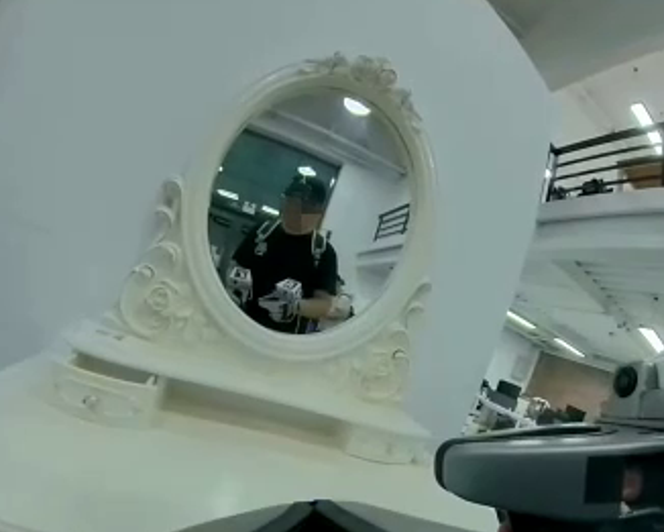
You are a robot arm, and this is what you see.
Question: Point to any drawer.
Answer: [108, 390]

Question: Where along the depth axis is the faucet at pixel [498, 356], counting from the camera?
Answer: I don't see a faucet.

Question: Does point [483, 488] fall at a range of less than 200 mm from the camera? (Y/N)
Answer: Y

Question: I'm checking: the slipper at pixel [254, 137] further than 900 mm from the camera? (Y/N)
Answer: This image doesn't seem to have a slipper in it.

